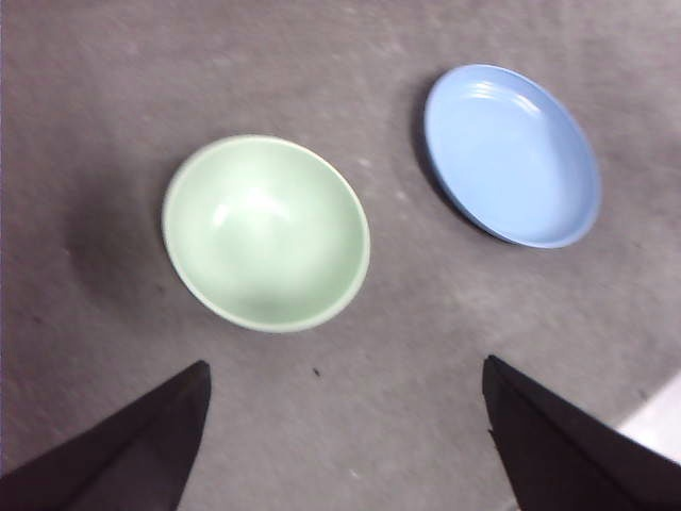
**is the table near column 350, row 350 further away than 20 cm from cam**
Yes

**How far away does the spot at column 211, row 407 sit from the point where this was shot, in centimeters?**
32.2 cm

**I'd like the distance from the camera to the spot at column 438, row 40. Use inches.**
20.8 in

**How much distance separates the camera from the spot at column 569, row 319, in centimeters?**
45.8 cm

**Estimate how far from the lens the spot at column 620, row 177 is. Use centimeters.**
55.9 cm

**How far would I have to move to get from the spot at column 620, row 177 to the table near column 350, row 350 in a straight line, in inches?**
15.7 in

